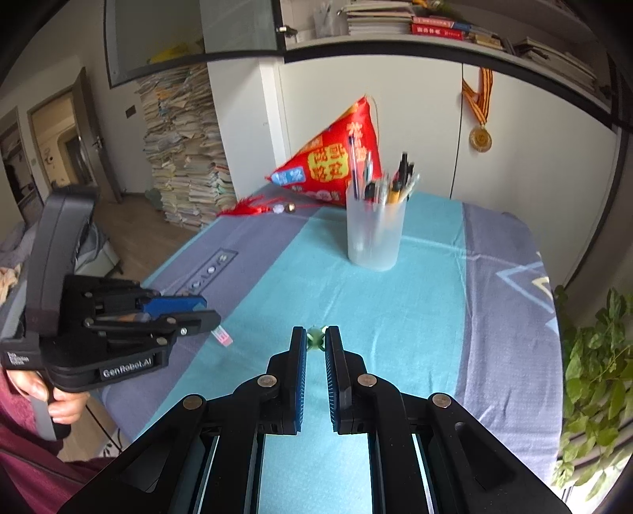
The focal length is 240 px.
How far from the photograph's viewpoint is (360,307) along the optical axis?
0.26 meters

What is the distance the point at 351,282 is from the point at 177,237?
149.3 centimetres

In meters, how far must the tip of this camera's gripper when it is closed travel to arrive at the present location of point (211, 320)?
0.10

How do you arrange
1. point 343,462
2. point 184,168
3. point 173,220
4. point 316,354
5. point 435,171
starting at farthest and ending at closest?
point 173,220
point 184,168
point 435,171
point 316,354
point 343,462

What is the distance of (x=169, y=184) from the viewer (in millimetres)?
1271

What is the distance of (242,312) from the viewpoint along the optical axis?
26.7 cm

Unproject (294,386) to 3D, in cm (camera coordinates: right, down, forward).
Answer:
(-0.7, 4.1, 7.8)

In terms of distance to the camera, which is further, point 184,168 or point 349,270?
point 184,168

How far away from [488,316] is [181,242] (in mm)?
1542

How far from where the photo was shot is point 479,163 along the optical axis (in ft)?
1.59

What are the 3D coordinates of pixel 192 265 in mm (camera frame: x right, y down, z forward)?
(-183, -6, 336)

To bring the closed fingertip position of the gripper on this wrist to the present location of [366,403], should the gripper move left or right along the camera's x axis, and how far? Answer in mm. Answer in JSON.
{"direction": "right", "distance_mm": 17}

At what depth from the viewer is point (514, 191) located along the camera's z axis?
0.47 meters

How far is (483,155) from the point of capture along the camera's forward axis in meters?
0.47

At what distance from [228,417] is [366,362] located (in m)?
0.17

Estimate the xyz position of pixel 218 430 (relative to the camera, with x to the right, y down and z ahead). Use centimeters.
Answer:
(-3.1, 5.3, 6.3)

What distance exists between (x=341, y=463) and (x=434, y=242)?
0.30 metres

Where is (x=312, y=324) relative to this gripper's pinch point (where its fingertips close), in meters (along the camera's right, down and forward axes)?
(-0.003, 0.020, 0.120)

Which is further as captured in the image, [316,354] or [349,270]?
[349,270]

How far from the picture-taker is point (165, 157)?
1.12 meters

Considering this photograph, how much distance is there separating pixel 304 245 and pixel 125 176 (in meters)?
3.16

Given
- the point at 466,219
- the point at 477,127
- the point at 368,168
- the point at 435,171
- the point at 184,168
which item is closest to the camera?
the point at 368,168

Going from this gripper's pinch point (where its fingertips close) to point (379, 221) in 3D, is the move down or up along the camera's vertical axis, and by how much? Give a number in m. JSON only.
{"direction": "up", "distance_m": 0.088}

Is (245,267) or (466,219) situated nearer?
(245,267)

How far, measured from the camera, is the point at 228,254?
34.7 cm

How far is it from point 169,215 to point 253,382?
5.893 ft

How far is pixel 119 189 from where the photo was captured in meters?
2.35
